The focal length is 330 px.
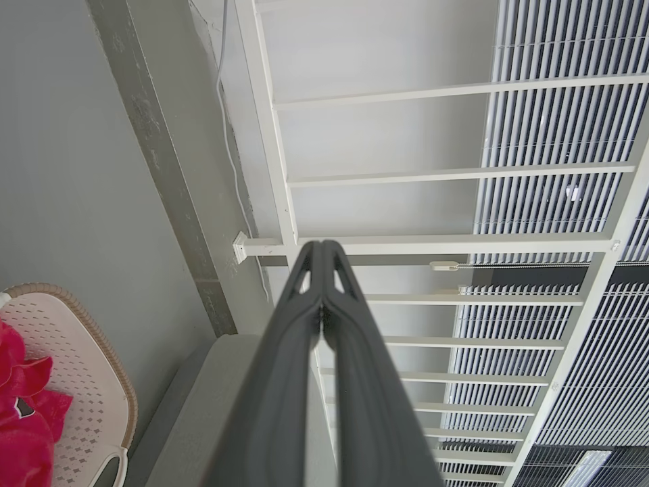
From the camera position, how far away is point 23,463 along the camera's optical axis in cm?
36.0

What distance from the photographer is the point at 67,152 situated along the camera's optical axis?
1.622 ft

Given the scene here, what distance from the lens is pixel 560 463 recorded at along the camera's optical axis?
1542mm

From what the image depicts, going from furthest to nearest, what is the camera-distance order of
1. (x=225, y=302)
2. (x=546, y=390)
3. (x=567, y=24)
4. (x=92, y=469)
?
1. (x=546, y=390)
2. (x=225, y=302)
3. (x=567, y=24)
4. (x=92, y=469)

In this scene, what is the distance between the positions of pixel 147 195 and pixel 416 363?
3.640 feet

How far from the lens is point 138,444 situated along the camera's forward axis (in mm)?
618

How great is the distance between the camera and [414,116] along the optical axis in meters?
0.943

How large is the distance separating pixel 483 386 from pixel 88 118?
1.412m

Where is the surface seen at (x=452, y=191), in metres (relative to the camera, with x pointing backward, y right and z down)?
(-1.056, 0.402, -0.166)

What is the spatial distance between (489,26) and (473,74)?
0.362 ft

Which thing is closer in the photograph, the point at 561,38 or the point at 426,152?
the point at 561,38

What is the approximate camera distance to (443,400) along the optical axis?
4.276 feet

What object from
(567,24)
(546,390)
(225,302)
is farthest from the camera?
(546,390)

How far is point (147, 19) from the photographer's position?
575 mm

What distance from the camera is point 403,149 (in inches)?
39.33

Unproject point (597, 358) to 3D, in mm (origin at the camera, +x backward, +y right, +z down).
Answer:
(-1157, 938, 397)

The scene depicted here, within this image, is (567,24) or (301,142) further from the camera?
(301,142)

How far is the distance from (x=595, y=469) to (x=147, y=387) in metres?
1.997

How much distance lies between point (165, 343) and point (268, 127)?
545mm

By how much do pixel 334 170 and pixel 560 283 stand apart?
75.9cm

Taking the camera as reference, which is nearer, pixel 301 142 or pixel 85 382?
pixel 85 382

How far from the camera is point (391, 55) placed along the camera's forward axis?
0.856 metres

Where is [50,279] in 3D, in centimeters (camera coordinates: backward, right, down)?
(-46.7, -40.9, 5.4)
